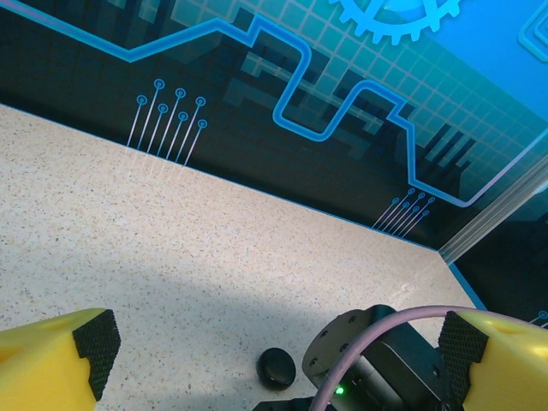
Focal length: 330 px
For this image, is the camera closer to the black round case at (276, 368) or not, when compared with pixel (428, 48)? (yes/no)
Yes.

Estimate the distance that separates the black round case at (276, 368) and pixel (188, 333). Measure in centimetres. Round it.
About 11 centimetres.

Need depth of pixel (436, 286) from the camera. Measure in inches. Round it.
About 31 inches.

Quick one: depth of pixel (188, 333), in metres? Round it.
About 0.39 metres.

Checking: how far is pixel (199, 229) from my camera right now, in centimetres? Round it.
About 53 centimetres.

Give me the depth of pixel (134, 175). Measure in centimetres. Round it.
About 55 centimetres.

